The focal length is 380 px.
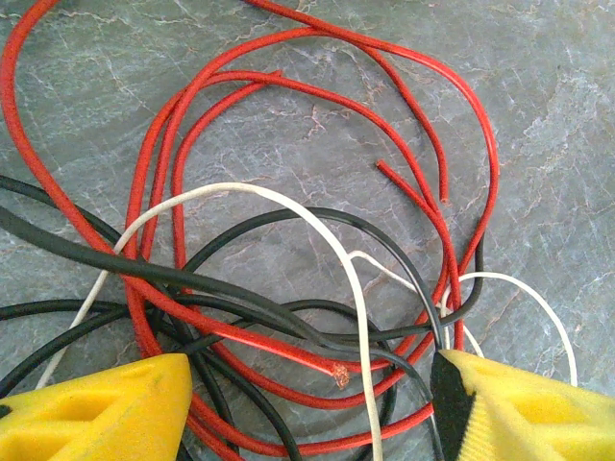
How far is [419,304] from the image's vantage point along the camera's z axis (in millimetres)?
152

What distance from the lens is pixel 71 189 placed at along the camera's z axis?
0.109 m

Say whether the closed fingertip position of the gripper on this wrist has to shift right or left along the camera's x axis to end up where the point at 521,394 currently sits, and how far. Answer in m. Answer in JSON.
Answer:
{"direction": "right", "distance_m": 0.039}

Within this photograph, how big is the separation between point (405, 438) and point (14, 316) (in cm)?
13.1

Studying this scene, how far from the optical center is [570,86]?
0.233 m

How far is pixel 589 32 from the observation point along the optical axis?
0.256 metres

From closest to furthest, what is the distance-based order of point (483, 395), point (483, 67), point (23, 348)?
point (483, 395), point (23, 348), point (483, 67)

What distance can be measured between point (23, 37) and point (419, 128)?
148mm

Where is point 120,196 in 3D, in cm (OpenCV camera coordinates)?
(-5.5, -1.1, 11.4)

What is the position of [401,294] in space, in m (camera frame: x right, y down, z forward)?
(0.039, 0.025, 0.150)

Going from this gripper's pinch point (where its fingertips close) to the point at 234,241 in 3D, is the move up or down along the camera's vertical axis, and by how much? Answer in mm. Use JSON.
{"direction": "up", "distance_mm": 31}

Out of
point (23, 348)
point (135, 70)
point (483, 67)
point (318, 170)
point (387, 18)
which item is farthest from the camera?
point (483, 67)

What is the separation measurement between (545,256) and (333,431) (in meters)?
0.141

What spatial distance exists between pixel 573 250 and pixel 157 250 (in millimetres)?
209

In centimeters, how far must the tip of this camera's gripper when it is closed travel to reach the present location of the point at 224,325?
2.5

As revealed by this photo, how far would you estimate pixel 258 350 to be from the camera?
0.122 m

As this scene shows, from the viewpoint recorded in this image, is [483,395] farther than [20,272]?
No

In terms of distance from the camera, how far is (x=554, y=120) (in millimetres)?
219

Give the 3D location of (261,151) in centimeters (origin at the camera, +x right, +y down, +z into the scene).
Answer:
(-1.5, -2.9, 13.7)

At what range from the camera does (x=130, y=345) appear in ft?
0.353

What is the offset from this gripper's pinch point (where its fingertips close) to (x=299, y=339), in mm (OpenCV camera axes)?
(-2, 2, 34)

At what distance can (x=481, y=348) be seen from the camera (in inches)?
6.36

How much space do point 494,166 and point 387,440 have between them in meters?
0.125

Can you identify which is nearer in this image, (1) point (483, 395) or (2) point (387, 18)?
(1) point (483, 395)

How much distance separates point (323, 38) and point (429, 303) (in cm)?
11.6

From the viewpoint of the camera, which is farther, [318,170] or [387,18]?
[387,18]

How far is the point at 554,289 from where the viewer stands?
18.9 centimetres
